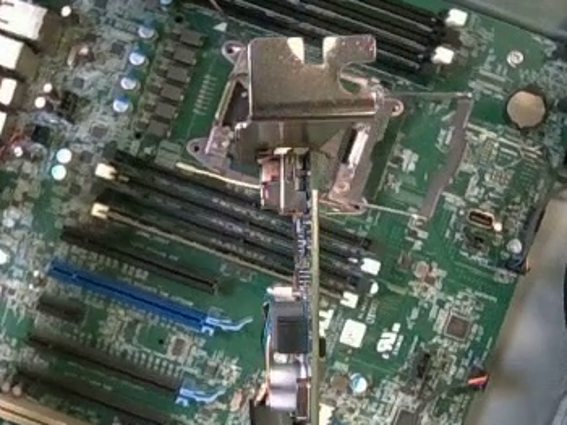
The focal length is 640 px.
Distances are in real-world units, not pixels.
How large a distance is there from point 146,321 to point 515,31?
0.252 m

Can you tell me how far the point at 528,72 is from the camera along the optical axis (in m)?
0.357

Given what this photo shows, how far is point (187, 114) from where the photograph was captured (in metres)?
0.349

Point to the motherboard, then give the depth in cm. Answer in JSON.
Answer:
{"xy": [430, 321], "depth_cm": 34.9}

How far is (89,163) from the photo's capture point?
34.6cm

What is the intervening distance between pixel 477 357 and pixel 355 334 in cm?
6.7

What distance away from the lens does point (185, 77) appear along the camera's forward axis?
1.128 feet

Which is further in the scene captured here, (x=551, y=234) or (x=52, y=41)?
(x=551, y=234)

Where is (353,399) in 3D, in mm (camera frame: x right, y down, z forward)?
(38, 103, 345)

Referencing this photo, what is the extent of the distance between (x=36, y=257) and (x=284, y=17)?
0.187 meters

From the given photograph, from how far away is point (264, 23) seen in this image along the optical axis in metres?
0.352

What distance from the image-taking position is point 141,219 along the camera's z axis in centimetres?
33.8

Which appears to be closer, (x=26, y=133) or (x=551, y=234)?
(x=26, y=133)

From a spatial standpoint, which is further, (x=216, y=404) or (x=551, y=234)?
(x=551, y=234)

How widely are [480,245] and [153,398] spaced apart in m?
0.195

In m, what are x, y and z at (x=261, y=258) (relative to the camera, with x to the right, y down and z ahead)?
(-0.012, 0.025, 0.344)

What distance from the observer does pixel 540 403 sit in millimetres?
361

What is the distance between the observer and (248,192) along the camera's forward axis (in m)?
0.346
